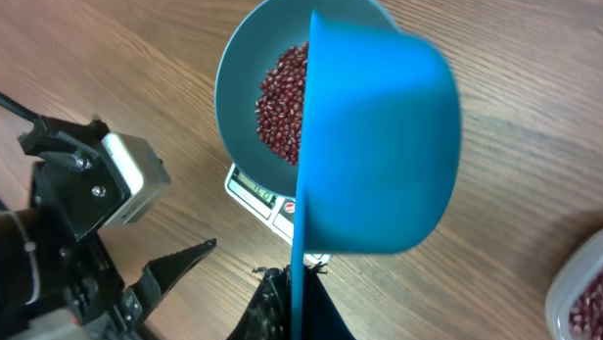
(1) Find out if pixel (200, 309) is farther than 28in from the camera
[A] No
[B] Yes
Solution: A
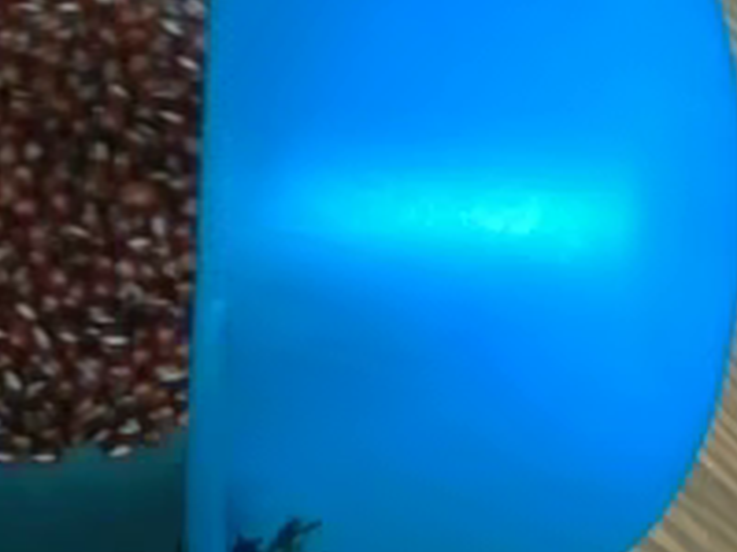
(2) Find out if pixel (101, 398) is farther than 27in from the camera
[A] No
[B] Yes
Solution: A
